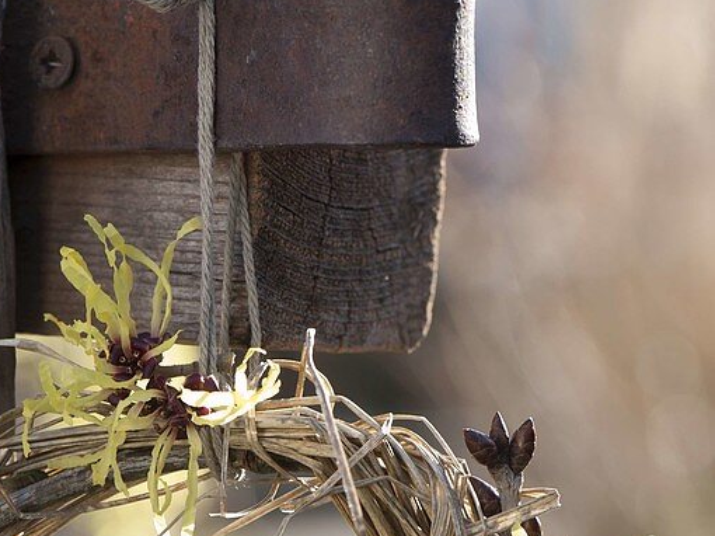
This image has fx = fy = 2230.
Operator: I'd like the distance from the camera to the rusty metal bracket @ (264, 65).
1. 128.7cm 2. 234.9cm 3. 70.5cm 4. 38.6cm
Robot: 4.
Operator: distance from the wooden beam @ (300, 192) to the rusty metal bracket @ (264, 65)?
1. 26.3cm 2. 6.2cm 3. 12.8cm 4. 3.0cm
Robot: 4.
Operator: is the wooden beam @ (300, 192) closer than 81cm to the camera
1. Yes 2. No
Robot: 1.
